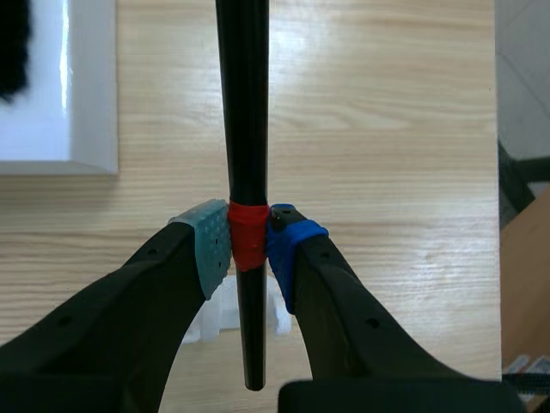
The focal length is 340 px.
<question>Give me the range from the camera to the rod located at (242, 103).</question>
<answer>about 0.088 m</answer>
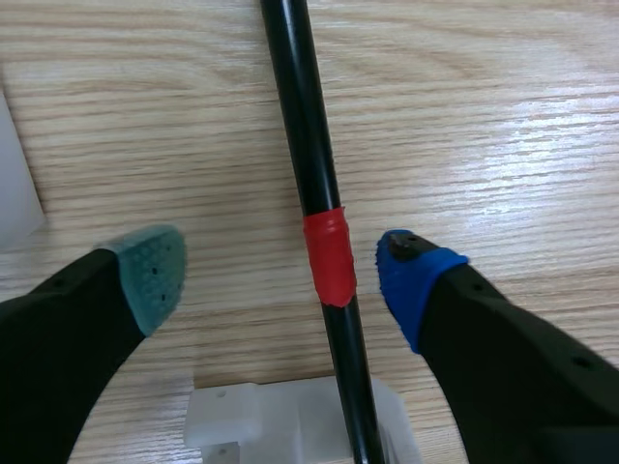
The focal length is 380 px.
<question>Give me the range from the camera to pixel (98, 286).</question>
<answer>about 0.093 m</answer>
